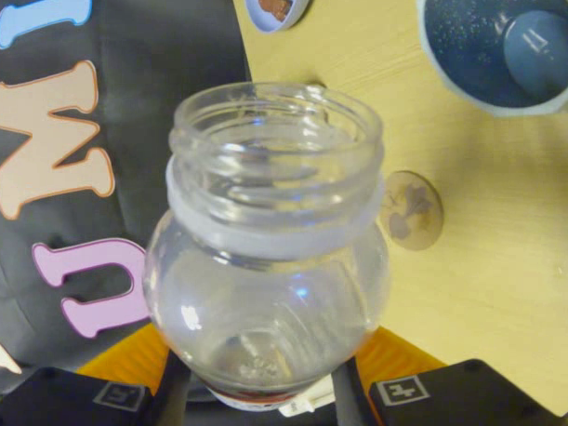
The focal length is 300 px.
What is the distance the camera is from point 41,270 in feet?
1.783

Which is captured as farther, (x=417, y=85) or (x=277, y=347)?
(x=417, y=85)

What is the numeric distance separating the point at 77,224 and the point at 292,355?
0.665 meters

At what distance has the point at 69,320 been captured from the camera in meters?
0.593

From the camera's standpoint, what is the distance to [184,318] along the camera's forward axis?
0.082 metres

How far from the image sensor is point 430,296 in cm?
28.1

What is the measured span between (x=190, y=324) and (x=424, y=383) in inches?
2.88

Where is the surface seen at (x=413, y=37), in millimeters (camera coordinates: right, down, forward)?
(119, -174, 210)

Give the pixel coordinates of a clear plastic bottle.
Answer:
(270, 255)

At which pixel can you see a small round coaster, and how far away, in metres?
[411, 210], 0.282 metres

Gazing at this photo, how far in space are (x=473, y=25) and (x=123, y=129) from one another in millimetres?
645

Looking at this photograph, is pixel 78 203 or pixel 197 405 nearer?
pixel 78 203

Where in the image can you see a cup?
(502,31)

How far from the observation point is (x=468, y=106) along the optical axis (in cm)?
19.3

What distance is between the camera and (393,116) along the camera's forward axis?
0.269 meters

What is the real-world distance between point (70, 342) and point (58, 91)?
2.407 feet

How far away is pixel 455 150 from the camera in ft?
0.716

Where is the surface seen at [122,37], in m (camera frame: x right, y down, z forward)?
(-0.363, -0.452, 0.508)

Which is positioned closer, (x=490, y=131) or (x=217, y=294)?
(x=217, y=294)

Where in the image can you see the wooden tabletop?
(525,245)

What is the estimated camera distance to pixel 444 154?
0.230m
